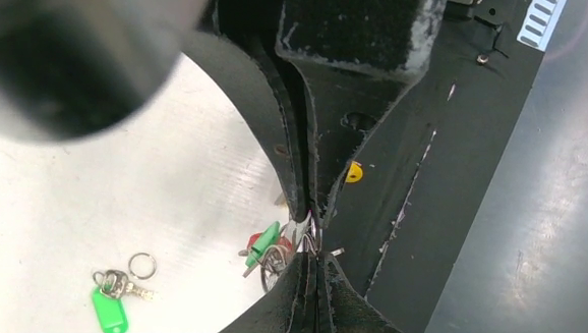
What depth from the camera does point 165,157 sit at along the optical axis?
1.290 ft

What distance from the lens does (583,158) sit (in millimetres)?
399

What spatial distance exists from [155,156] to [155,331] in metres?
0.157

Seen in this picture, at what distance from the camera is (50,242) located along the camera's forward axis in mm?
393

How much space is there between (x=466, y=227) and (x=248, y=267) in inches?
8.01

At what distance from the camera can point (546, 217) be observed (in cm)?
39.9

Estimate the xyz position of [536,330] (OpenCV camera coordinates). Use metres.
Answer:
(0.234, 0.158, 0.400)

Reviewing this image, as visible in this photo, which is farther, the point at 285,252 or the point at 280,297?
the point at 285,252

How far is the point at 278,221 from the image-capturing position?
39.7cm

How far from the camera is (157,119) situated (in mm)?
392

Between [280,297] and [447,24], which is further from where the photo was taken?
[447,24]

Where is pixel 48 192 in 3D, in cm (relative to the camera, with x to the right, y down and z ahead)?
(-21.2, 2.3, 39.2)

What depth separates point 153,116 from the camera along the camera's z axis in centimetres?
39.2

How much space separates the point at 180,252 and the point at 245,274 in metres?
0.061

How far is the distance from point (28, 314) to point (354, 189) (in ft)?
1.015

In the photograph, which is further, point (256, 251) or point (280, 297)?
point (256, 251)

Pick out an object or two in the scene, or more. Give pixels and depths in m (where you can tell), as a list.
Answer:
- yellow cap (352,169)
- small loose ring (142,265)
- loose green-tagged key (109,311): 0.390 m

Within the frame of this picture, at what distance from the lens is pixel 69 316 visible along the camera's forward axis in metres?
0.395
